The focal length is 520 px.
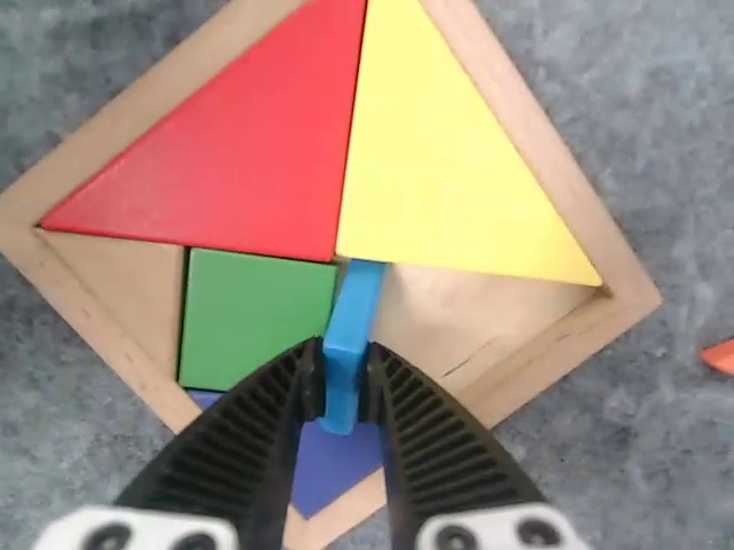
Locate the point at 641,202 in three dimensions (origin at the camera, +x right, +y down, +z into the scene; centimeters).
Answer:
(7.0, -2.0, 13.9)

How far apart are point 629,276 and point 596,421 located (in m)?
0.04

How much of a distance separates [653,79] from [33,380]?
7.02 inches

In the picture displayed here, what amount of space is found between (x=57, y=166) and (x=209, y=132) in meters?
0.04

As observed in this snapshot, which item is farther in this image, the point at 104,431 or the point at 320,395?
the point at 104,431

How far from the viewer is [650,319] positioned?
0.473ft

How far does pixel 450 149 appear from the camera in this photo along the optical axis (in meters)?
0.12

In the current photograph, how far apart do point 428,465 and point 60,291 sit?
0.314ft

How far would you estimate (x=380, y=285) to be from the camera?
0.13 metres

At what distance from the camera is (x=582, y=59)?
0.13 metres

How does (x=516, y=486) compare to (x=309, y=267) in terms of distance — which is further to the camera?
(x=309, y=267)

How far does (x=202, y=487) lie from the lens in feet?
0.27

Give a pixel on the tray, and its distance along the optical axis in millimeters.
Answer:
[541, 150], 125 millimeters

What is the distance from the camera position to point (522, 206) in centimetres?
12.7

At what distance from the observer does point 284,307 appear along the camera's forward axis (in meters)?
0.13

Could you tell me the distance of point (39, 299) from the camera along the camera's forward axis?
0.13 meters

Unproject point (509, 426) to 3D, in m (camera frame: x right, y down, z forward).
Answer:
(0.038, 0.043, 0.149)

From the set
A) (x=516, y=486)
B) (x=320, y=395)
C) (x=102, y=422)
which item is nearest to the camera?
(x=516, y=486)
